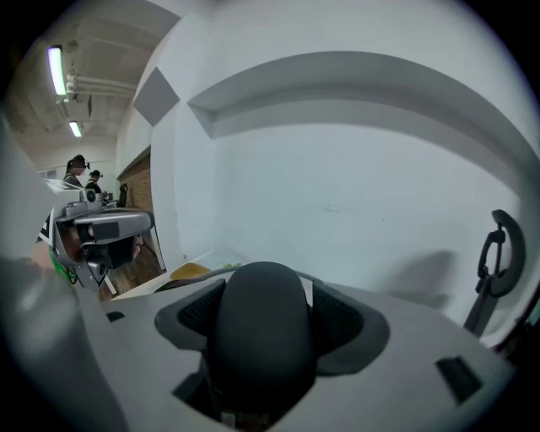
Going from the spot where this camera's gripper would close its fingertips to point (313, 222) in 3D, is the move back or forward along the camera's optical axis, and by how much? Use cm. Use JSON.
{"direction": "forward", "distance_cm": 31.8}

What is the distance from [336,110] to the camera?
11.95 inches

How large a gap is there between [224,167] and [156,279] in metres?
0.55

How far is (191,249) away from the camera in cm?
58.5

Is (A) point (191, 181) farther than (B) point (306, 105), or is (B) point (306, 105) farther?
(A) point (191, 181)

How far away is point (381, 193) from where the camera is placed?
306mm

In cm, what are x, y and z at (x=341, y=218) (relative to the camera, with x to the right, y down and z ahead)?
(23.4, 0.3, 37.9)

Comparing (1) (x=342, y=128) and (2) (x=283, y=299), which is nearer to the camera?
(2) (x=283, y=299)

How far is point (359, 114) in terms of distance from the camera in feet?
0.91

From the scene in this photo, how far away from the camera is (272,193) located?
1.549 feet

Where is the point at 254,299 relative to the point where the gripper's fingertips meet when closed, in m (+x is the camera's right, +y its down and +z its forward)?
(-0.004, 0.009, -0.019)

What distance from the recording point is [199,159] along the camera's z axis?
0.53m

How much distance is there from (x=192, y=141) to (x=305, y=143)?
1.594 feet

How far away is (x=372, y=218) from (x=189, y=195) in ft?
2.38

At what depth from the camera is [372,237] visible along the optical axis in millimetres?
342

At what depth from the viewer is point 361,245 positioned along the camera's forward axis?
14.29 inches

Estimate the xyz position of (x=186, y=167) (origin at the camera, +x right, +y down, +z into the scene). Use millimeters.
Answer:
(-364, -225, 489)

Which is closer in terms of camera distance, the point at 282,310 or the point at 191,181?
the point at 282,310

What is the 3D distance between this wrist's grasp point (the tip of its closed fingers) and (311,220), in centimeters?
35.9

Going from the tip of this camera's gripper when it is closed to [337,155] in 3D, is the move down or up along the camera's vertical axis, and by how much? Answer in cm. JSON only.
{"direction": "up", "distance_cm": 24.6}

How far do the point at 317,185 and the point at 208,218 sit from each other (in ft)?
1.84

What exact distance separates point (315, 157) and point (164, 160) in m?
0.65

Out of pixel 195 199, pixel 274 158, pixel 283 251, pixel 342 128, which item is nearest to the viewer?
pixel 342 128

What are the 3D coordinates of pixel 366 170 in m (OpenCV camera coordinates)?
(0.292, -0.144, 0.313)

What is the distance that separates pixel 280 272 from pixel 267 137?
477 mm

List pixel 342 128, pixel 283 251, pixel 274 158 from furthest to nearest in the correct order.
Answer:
pixel 283 251, pixel 274 158, pixel 342 128

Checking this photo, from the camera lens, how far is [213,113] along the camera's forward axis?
1.661ft
